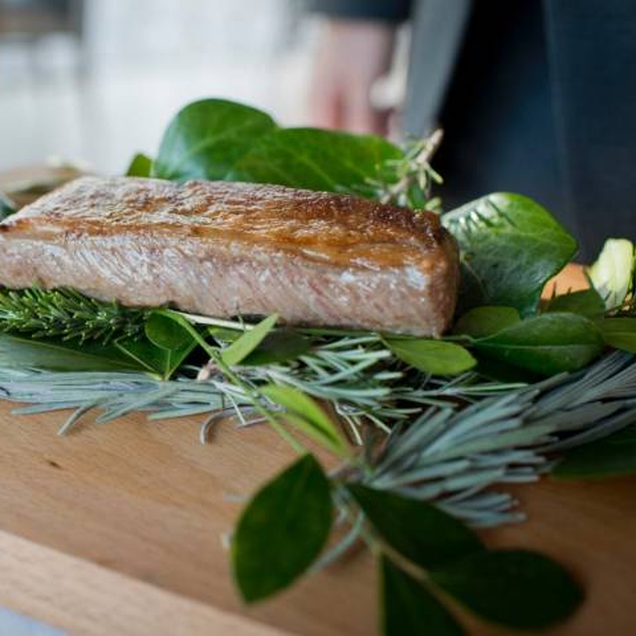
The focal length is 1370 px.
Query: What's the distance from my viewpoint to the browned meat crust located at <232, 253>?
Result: 0.410 m
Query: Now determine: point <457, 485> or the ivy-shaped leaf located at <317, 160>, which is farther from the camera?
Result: the ivy-shaped leaf located at <317, 160>
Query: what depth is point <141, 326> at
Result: 0.427 m
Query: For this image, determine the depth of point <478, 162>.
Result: 0.682 m
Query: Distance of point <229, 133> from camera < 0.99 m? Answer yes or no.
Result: yes
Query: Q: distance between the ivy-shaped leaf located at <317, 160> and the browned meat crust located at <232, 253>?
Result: 0.093 m
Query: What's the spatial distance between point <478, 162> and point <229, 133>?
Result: 0.230 m
